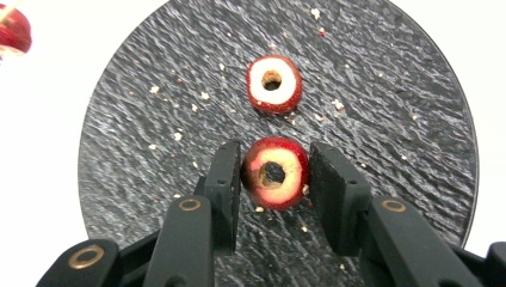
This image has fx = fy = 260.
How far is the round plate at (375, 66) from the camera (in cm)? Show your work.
True size ≈ 20.4 cm
Edges: (84, 124), (471, 120)
Size in the image = √((471 - 84)² + (124 - 120)²) = 387 px
Distance from the camera = focal length × true size / size in the image = 260 × 20.4 / 387 = 13.7 cm
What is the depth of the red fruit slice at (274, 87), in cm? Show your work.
True size ≈ 2.9 cm
Edges: (274, 55), (274, 113)
Size in the image = 113 - 55 = 58 px
Distance from the camera = focal length × true size / size in the image = 260 × 2.9 / 58 = 13.0 cm
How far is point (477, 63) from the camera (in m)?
0.139
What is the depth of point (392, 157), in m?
0.129
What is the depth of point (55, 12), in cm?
20.1
